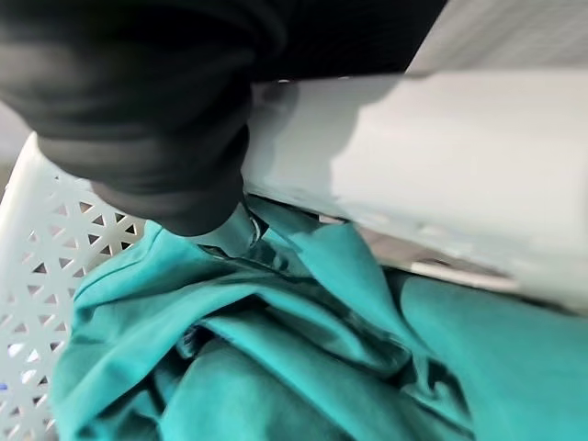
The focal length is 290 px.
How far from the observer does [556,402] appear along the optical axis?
70 millimetres

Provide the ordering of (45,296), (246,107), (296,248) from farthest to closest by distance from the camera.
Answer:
1. (45,296)
2. (296,248)
3. (246,107)

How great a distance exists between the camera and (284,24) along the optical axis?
55 millimetres

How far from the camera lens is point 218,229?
79 mm

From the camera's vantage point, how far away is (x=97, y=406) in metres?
0.108

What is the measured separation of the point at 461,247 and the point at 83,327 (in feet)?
0.518

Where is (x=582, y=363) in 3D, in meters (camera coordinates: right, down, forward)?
(0.074, 0.032, 0.069)

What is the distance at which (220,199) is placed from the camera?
7.1cm

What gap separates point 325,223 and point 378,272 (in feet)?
0.070

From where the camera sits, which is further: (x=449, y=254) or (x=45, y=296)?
(x=45, y=296)

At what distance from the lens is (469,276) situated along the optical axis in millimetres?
86

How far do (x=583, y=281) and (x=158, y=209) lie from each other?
96 millimetres

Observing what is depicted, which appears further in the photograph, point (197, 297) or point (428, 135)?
point (197, 297)

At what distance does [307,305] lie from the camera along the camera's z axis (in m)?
0.105

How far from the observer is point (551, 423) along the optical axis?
7.0 cm

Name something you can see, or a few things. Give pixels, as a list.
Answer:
- teal cloth (275,368)

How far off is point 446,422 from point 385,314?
0.125 feet

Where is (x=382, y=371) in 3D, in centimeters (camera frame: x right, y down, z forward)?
(3.4, 4.5, 9.5)
